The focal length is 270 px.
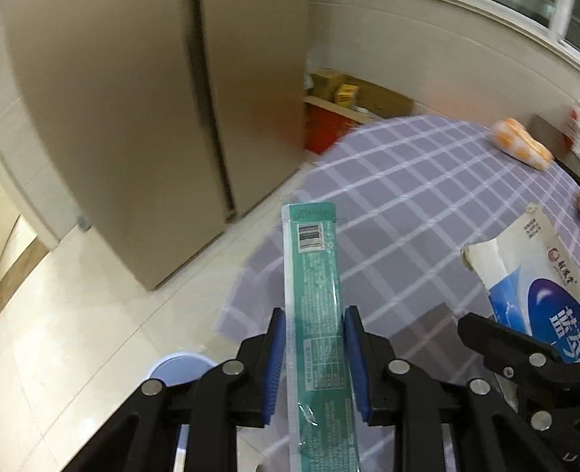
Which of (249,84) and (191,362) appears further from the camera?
(249,84)

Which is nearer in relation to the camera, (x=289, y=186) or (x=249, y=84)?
(x=249, y=84)

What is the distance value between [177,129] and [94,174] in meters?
0.258

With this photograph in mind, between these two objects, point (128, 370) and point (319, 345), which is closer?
point (319, 345)

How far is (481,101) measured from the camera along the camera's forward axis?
0.813 m

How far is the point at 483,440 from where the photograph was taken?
37mm

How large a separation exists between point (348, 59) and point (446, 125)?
3.578ft

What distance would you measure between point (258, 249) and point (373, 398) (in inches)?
6.14

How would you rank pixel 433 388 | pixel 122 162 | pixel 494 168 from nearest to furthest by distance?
pixel 433 388 → pixel 494 168 → pixel 122 162

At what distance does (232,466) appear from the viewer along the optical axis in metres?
0.044

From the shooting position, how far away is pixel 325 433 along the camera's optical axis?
91 mm

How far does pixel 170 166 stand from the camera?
28.03 inches

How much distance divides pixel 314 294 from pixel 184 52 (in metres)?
0.687

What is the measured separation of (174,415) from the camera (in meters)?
0.062

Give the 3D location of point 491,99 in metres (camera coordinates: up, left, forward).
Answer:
(0.577, -0.803, 0.776)

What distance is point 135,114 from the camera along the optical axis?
532 millimetres

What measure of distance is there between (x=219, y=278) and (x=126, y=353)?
46.7 centimetres

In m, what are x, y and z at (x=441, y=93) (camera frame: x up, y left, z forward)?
(0.636, -0.642, 0.929)

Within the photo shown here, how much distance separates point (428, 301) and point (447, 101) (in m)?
1.158

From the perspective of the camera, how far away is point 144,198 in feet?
2.275

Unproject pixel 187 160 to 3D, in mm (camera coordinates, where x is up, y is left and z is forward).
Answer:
(226, 310, 751)

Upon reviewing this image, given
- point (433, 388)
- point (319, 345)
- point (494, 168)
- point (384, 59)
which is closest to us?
point (433, 388)

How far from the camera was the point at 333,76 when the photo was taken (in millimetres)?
1085
